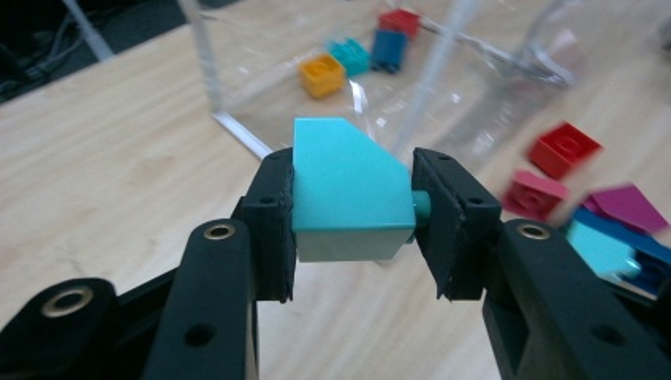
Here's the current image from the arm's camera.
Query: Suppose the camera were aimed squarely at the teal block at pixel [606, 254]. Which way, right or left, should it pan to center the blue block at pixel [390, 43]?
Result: left
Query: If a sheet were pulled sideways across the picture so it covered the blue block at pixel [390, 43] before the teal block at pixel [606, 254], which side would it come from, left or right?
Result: left
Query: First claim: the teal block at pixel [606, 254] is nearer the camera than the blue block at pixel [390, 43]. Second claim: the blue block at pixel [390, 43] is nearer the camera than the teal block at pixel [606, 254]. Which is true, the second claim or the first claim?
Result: the first claim
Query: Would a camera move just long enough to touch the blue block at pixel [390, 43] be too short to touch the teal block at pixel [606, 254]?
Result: no
